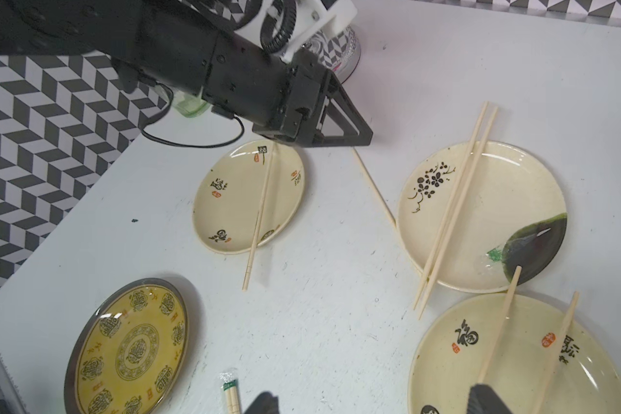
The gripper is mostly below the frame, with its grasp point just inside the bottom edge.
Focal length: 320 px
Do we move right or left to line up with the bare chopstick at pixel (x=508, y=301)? Right
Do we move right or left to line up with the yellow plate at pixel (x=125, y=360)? Left
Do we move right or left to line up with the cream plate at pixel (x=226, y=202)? Left
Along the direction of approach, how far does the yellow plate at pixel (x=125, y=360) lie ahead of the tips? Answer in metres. 0.195 metres
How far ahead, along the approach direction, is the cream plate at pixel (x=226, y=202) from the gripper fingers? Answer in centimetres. 32.2 centimetres
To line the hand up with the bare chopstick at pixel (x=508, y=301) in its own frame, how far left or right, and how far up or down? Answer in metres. 0.131 metres right / 0.092 metres down
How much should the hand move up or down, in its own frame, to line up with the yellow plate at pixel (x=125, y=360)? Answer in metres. 0.206 metres down
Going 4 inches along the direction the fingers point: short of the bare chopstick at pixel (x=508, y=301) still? Yep
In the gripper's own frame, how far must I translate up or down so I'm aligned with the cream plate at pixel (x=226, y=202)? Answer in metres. 0.082 metres down
